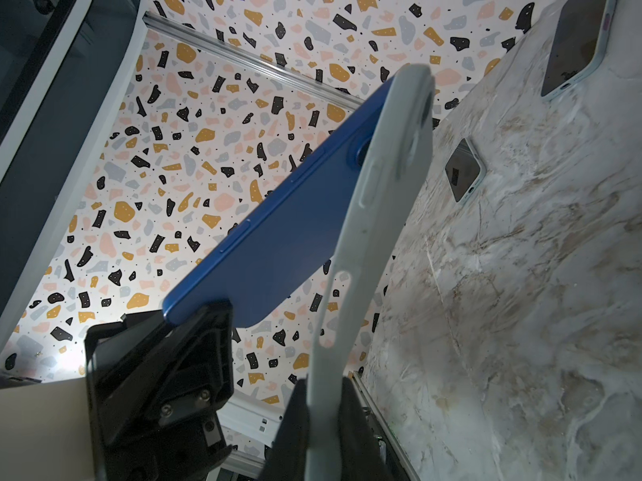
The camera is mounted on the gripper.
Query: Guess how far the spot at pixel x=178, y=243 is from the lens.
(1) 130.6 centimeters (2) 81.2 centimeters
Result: 2
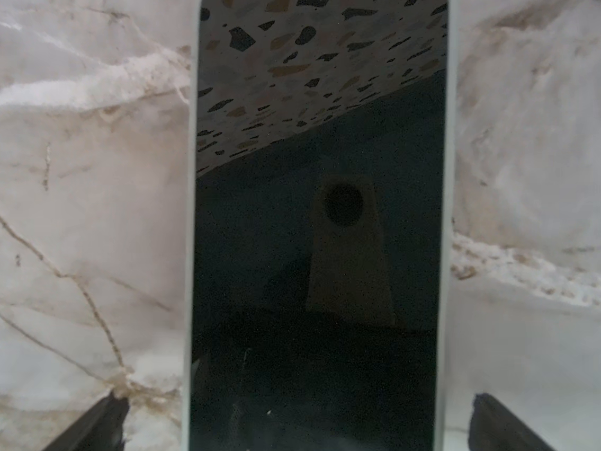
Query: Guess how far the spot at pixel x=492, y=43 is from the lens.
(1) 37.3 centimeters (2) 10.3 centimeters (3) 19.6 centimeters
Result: 2
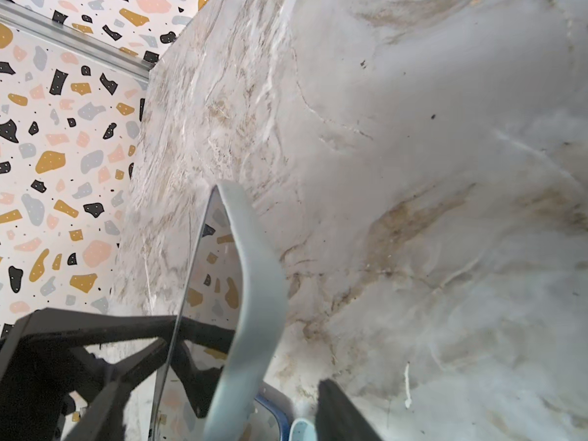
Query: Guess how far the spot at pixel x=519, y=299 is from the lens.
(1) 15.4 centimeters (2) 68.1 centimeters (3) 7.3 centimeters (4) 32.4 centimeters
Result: 1
